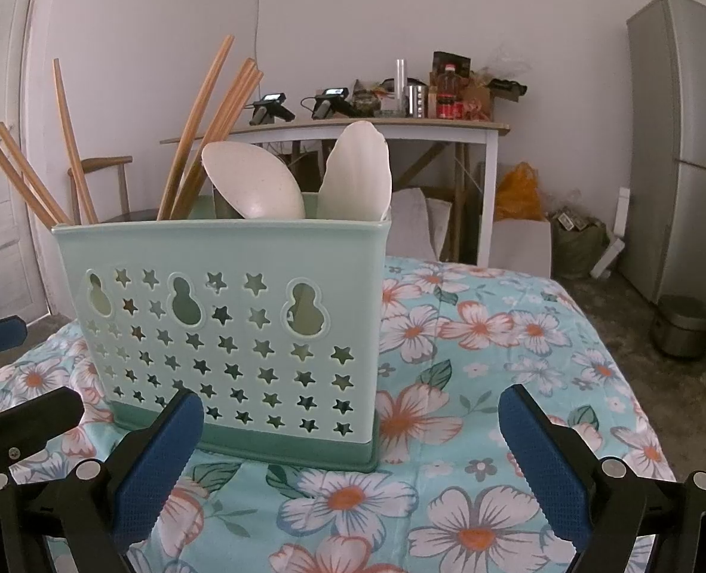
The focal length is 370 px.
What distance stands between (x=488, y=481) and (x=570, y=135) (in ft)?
7.242

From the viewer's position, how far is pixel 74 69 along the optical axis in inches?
43.20

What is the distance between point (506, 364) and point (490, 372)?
0.058ft

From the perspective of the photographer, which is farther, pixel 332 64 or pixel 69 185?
pixel 332 64

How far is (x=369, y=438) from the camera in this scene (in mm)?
183

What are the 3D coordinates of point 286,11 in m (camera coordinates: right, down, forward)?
(-0.472, -1.958, 2.043)

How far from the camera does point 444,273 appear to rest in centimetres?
39.6

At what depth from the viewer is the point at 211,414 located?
0.613 ft

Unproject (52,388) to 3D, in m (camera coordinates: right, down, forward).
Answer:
(-0.243, 0.082, 0.215)

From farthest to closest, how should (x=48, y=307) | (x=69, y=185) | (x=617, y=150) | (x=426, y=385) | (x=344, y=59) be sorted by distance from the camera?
(x=344, y=59)
(x=617, y=150)
(x=48, y=307)
(x=69, y=185)
(x=426, y=385)

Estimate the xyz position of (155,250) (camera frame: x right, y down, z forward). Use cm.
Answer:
(-8.8, -1.6, 14.7)

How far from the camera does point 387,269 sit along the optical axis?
1.334 feet

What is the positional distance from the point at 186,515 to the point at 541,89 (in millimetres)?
2333

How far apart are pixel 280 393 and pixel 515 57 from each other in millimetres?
2263

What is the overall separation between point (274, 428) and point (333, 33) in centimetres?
251.9

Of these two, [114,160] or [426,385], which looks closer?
[426,385]

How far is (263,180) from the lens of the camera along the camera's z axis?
0.145 m

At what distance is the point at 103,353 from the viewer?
0.598 feet

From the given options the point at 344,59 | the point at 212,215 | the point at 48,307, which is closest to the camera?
the point at 212,215

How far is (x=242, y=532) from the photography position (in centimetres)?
13.9

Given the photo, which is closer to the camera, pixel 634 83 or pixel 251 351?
pixel 251 351

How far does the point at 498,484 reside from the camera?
16.2 centimetres

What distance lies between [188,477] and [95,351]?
0.312 feet
